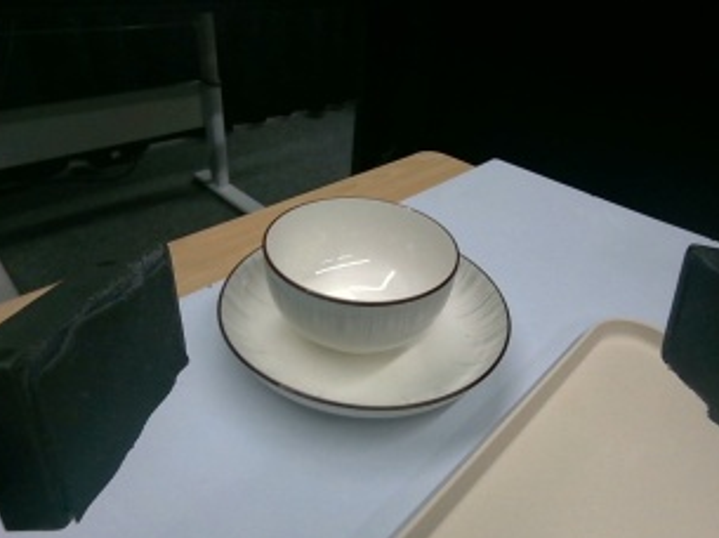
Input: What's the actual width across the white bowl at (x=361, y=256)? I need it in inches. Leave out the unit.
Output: 4.2
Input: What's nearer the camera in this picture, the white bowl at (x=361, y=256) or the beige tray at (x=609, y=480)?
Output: beige tray
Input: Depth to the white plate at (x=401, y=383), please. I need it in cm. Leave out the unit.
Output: 30.2
